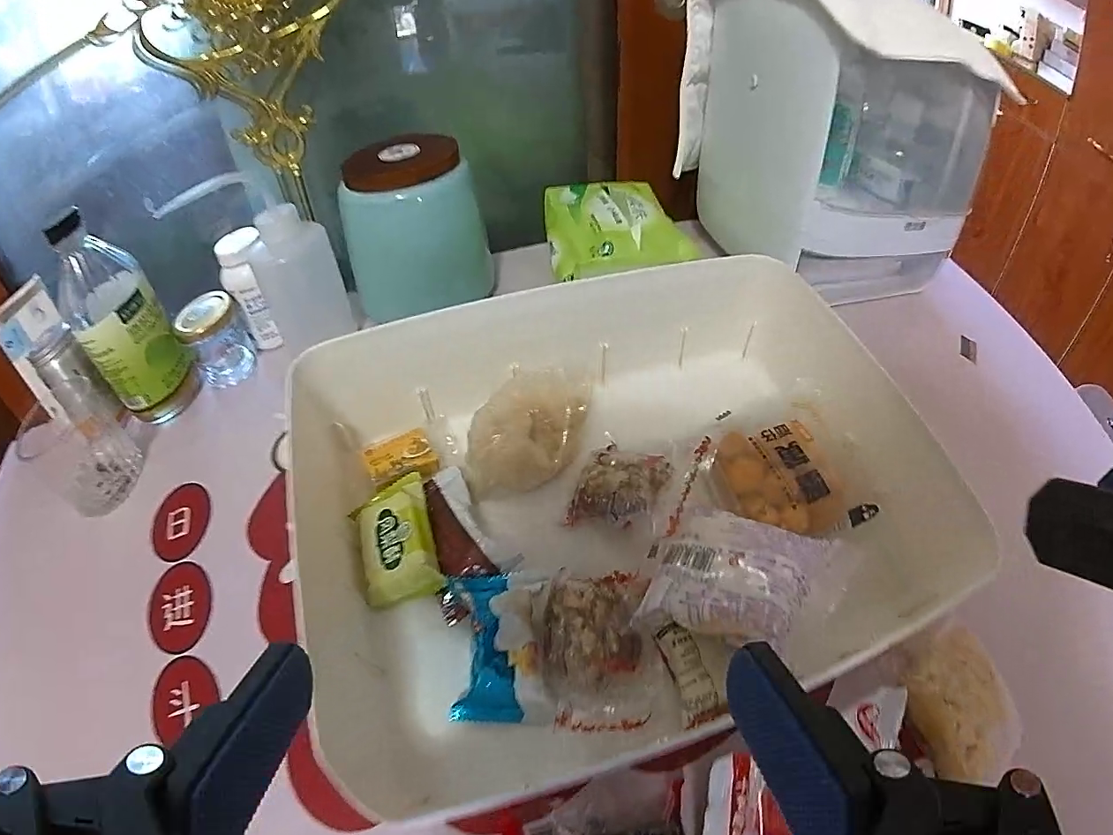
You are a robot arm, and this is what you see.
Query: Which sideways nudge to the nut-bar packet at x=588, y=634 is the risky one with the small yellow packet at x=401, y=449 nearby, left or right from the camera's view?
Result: left
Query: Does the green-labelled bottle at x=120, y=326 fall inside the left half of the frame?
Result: yes
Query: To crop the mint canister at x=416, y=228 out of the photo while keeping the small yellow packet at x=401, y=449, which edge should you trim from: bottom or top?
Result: top
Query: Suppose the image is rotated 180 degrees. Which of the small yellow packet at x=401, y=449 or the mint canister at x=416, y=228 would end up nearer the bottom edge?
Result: the mint canister
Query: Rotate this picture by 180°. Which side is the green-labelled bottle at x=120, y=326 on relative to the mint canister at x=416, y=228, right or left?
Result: right
